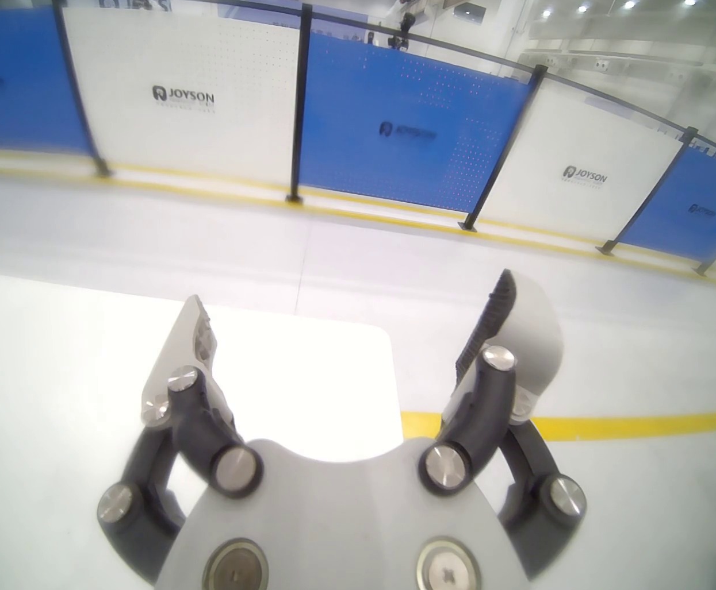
Tell me the distance from the viewpoint to the point at (342, 228). [feet] Answer: Depth: 6.2 feet.
distance from the point at (632, 457) to the point at (342, 228) in feet? Answer: My estimate is 6.1 feet.
Of the point at (624, 477) and the point at (622, 145), which is a longer way from the camera? Answer: the point at (622, 145)
